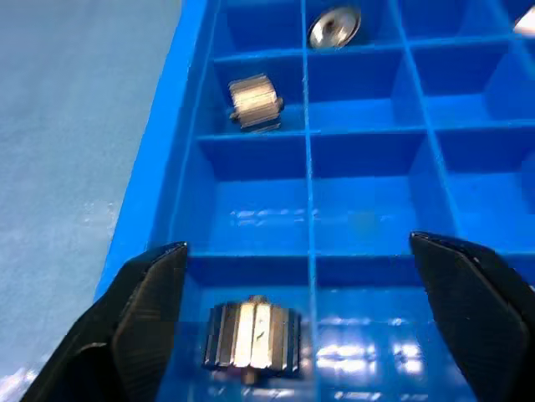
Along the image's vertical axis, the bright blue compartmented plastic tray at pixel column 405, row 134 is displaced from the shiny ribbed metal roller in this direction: up.
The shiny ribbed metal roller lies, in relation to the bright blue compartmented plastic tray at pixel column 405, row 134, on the left side of it in the image.
